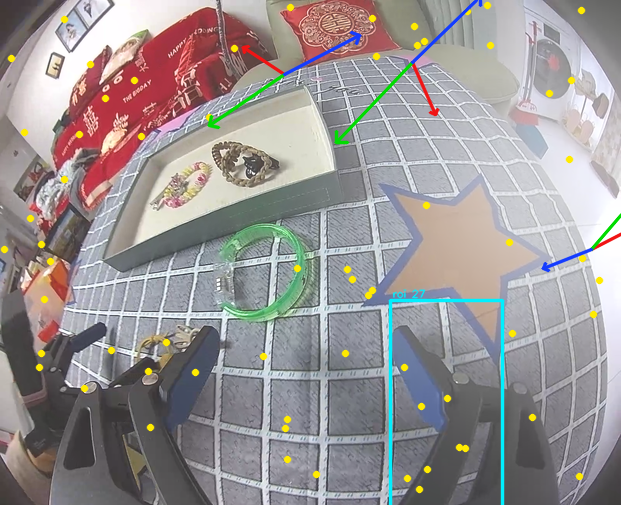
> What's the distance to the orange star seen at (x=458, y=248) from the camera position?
about 145 millimeters
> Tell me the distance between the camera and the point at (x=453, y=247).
about 146 millimeters
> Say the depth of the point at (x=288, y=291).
about 158 millimeters
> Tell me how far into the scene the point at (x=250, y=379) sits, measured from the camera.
about 147 millimeters
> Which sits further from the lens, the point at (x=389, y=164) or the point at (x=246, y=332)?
the point at (x=389, y=164)
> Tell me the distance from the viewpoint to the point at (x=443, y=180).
about 173 millimeters
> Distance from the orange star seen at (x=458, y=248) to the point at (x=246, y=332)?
about 164 millimeters
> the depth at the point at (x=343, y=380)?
about 131 millimeters
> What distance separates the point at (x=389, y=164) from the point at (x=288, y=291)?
about 145 millimeters
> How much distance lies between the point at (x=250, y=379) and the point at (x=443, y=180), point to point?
about 221 millimeters
